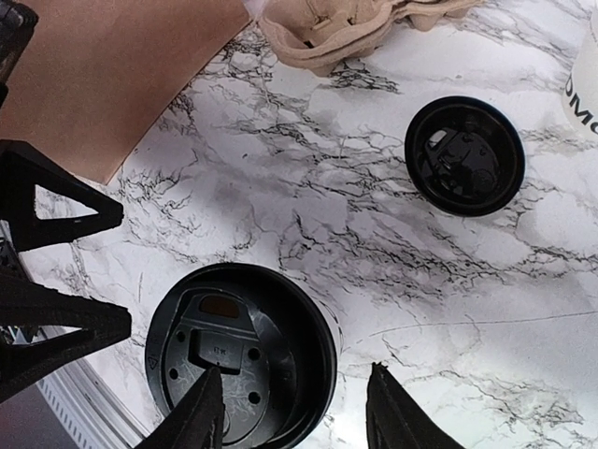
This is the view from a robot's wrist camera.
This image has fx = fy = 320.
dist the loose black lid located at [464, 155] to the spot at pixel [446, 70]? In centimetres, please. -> 8.6 centimeters.
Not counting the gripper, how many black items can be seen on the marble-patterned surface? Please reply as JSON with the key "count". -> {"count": 2}
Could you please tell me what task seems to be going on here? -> The gripper seems to be handling black cup lids on a table.
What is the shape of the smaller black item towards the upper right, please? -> Round, like a shallow dish
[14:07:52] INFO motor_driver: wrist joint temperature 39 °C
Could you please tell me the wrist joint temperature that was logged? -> The logged wrist joint temperature was 39 °C.
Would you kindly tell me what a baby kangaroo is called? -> A baby kangaroo is called a joey.
